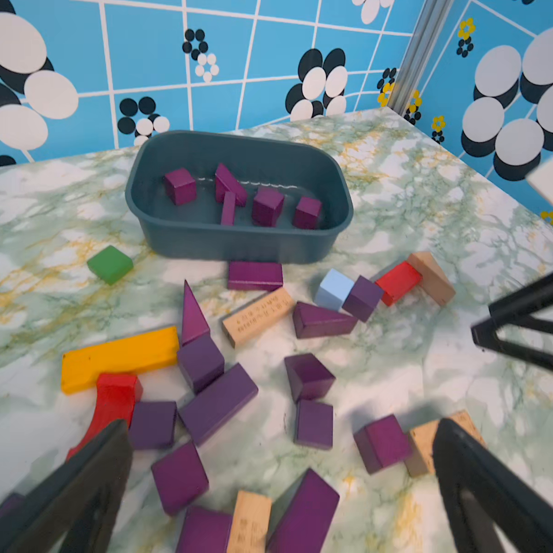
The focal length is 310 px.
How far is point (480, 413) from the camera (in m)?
0.298
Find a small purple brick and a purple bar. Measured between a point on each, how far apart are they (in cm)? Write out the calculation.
Small purple brick: at (179, 473), depth ≈ 20.7 cm
Purple bar: at (250, 275), depth ≈ 34.0 cm
Offset across the image ≈ 12.4 cm
Depth offset = 34.0 − 20.7 = 13.3 cm
Straight-line distance = √(offset across the image² + depth offset²) = √(12.4² + 13.3²) = 18.2 cm
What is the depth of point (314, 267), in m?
0.381
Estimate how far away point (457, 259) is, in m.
0.432
